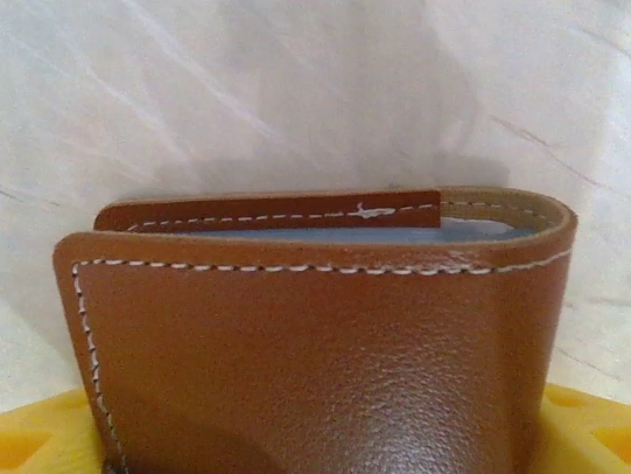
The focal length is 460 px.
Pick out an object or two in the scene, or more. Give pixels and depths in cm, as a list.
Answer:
- tan leather card holder [321,357]: 5.8 cm

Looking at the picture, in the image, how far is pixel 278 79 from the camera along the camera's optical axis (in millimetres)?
70

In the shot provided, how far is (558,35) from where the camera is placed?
68 mm

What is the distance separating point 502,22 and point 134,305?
0.216 ft

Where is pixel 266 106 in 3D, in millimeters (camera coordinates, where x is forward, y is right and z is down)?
(72, -8, -21)

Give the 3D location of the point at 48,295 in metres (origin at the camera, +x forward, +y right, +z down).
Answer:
(0.085, -0.050, 0.011)

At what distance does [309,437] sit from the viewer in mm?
62

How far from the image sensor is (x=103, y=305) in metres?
0.061

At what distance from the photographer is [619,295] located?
0.277 ft

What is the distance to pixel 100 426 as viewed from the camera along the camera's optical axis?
0.225 feet

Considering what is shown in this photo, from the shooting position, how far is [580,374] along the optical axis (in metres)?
0.091

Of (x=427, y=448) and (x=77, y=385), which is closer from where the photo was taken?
(x=427, y=448)

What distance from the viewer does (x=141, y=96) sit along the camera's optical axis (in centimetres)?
7.1

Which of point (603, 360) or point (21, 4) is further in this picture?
point (603, 360)

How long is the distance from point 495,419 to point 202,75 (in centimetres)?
6.5

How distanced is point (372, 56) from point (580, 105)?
34mm

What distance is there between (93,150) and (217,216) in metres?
0.023
